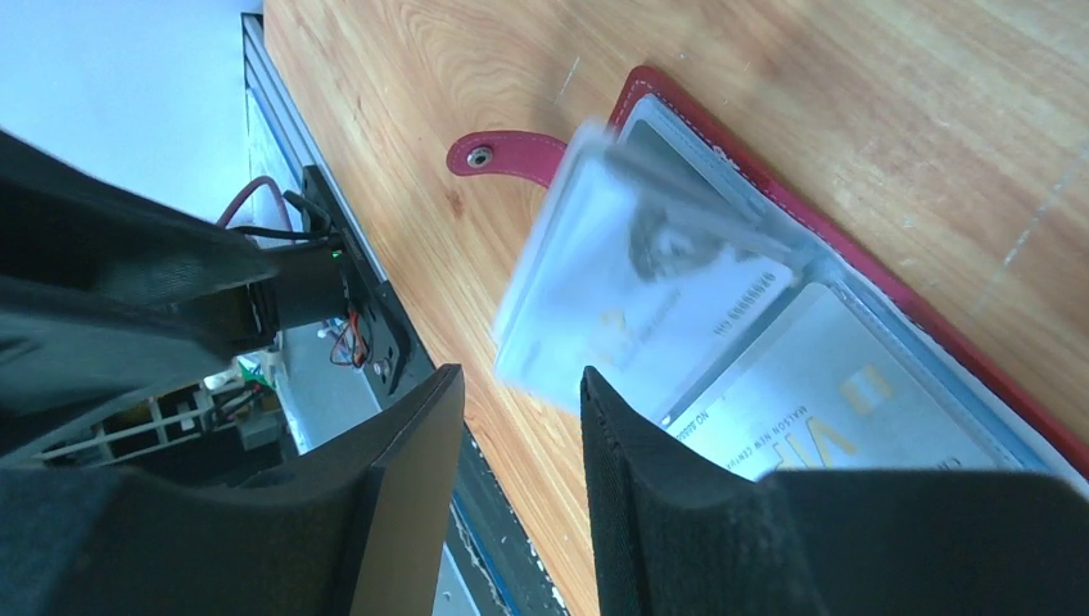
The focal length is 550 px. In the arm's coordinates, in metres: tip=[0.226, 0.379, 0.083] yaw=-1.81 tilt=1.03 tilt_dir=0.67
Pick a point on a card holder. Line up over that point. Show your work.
Card holder: at (954, 390)
Spot straight below the gripper: (569, 361)
Error right in the image ≈ 0.081 m
Error up in the image ≈ 0.010 m (measured in the arm's xy plane; from this camera angle, the point appears below the landing spot)
Image right, in the arm's axes = (cos(yaw), sin(yaw)) = (cos(-1.81), sin(-1.81)) = (-0.237, -0.972)
Image up, in the arm's axes = (-sin(yaw), cos(yaw)) = (0.972, -0.237)
Move = error right * image right + error up * image up = 0.081 * (-0.237, -0.972) + 0.010 * (0.972, -0.237) = (-0.009, -0.081) m
New position = tip + move = (0.226, 0.379) + (-0.009, -0.081) = (0.217, 0.298) m
Length of the move = sqrt((-0.009)^2 + (-0.081)^2) = 0.081 m
Lined up before the move (within 0.02 m)? 0.081 >= 0.02, so no
